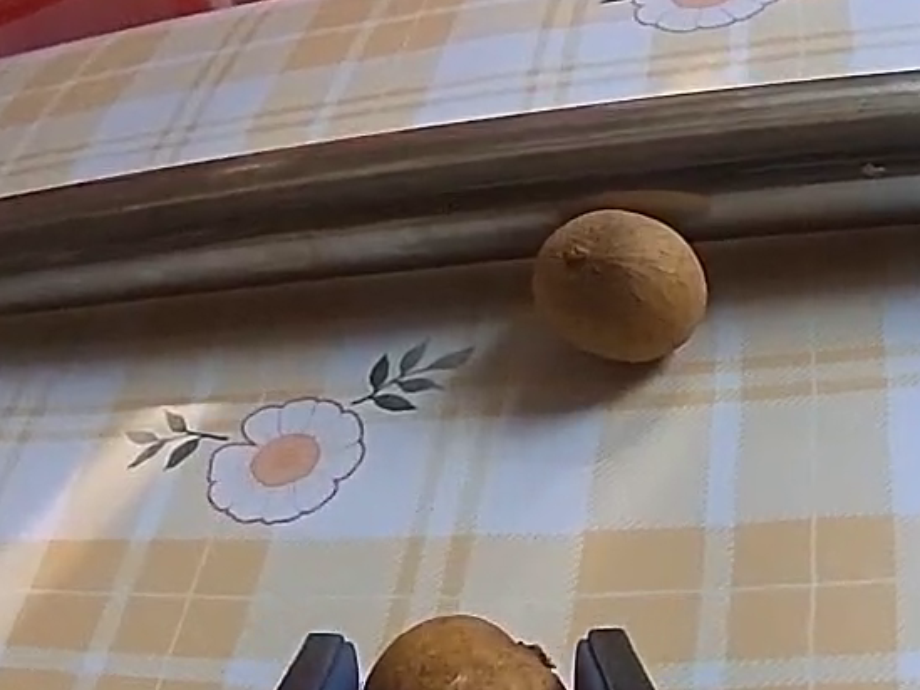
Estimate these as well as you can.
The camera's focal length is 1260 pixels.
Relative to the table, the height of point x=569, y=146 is 2.7 cm.
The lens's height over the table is 15.4 cm.
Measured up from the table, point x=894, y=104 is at 2.8 cm.
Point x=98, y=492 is 0.0 cm above the table.
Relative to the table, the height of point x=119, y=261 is 1.7 cm.
